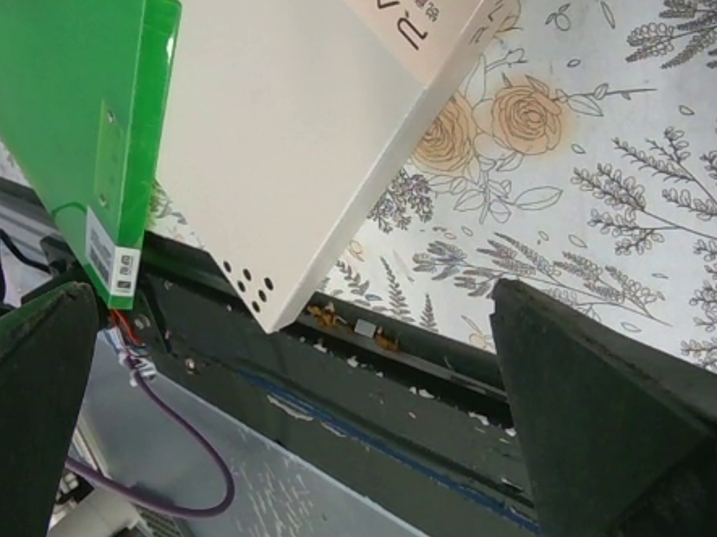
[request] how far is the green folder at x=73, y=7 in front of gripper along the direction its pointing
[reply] 27.6cm.
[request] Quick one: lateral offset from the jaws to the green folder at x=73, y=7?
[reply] Left: 13.2cm.
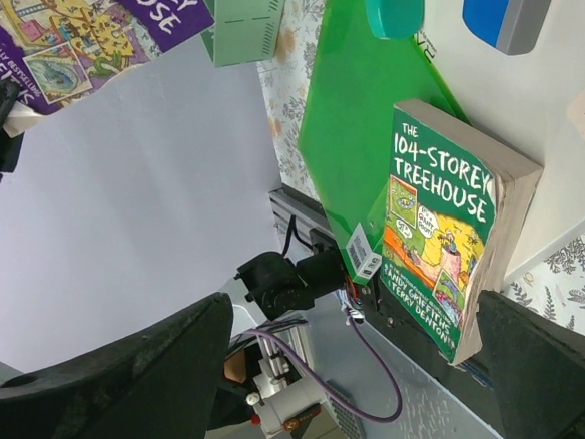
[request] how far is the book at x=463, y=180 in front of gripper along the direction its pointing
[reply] 15.0cm.
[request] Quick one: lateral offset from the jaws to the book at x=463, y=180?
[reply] Right: 7.6cm.
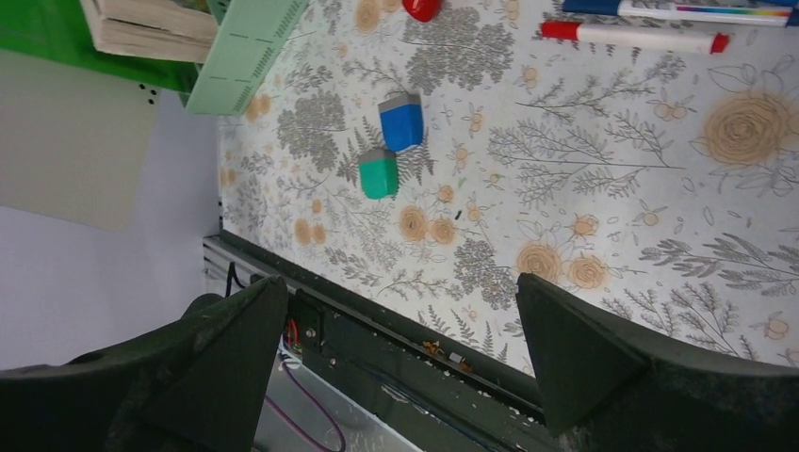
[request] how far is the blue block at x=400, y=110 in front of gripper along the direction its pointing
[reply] 27.4cm.
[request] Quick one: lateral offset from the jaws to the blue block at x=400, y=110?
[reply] Left: 0.2cm.
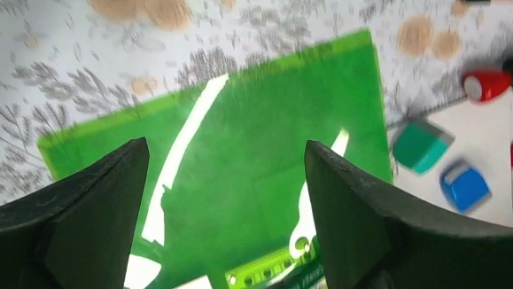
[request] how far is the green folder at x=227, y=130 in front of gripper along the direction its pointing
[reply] 12.5cm.
